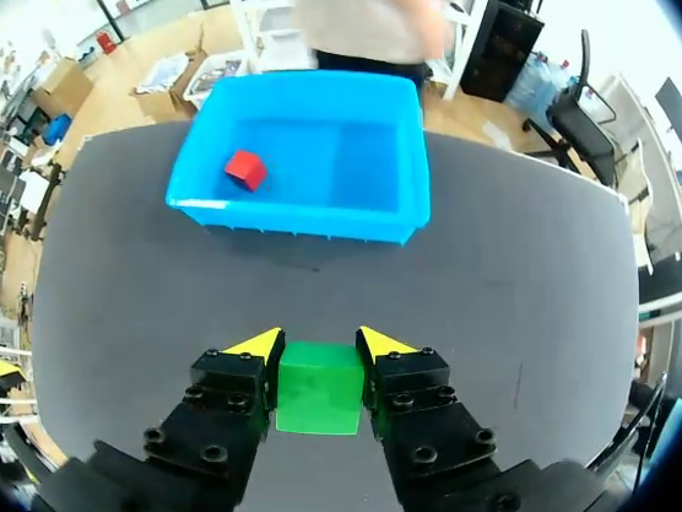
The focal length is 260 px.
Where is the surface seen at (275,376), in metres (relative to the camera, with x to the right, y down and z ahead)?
(-0.024, 0.045, 0.088)

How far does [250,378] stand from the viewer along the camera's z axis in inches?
2.71

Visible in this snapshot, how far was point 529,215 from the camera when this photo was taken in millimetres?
258

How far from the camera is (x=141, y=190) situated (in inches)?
10.66

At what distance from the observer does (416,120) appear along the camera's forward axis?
0.672 ft

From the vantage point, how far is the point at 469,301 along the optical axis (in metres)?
0.235

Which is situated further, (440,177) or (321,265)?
(440,177)

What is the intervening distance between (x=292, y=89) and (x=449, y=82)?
1.297m

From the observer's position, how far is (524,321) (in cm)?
22.8

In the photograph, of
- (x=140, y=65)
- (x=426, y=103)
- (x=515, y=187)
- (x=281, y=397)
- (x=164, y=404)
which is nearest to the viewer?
(x=281, y=397)

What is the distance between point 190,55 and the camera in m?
1.008

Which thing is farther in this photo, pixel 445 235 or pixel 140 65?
pixel 140 65

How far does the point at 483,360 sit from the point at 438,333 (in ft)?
0.204

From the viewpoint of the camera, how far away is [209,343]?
226 mm

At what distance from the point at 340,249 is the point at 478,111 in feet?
4.796

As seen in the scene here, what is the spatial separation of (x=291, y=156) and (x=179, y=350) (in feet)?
0.810

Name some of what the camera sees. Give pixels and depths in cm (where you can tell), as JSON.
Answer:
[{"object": "green cube", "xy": [319, 389], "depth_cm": 8.8}, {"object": "box", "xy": [384, 209]}]

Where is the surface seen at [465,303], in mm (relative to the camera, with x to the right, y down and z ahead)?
(124, 49, 235)
